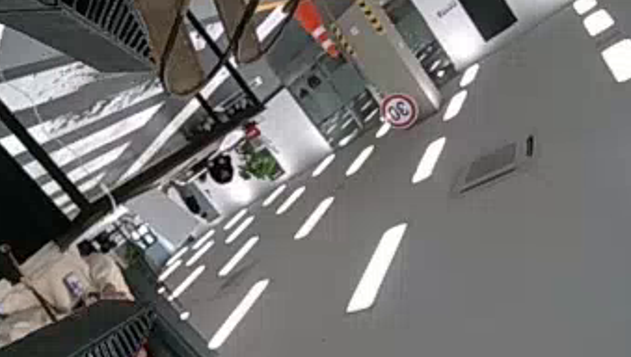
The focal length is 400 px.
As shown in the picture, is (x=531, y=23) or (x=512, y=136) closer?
(x=512, y=136)

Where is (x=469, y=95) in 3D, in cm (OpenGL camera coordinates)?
(282.0, 151.7, -746.0)

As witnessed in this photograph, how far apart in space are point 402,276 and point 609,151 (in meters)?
1.884

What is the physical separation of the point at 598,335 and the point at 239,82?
220.7cm

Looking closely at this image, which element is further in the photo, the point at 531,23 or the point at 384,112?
the point at 531,23

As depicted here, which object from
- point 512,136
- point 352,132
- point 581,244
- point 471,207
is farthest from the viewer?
point 352,132

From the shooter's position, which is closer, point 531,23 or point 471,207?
point 471,207

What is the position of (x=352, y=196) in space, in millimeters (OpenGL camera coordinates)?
(616, -300, -6785)

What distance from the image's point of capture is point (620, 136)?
3.224m

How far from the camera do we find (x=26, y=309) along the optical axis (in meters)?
1.378

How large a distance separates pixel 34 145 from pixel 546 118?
470.3cm

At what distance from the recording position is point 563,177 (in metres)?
3.259

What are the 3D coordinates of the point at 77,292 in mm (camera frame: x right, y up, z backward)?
(-906, -436, -1489)

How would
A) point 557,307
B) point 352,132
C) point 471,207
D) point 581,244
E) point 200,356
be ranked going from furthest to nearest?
1. point 352,132
2. point 471,207
3. point 581,244
4. point 557,307
5. point 200,356

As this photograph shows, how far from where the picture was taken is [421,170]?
5.581m

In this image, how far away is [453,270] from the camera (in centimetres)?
312.2

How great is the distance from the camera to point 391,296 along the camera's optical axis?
335.6 cm

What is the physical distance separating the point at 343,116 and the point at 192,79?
31.194 feet

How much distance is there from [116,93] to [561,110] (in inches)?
173.77

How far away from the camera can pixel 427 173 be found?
5.326 metres

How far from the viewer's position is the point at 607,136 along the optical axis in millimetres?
3353

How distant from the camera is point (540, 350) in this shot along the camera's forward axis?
202.8 cm

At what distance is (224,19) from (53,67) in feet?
3.905
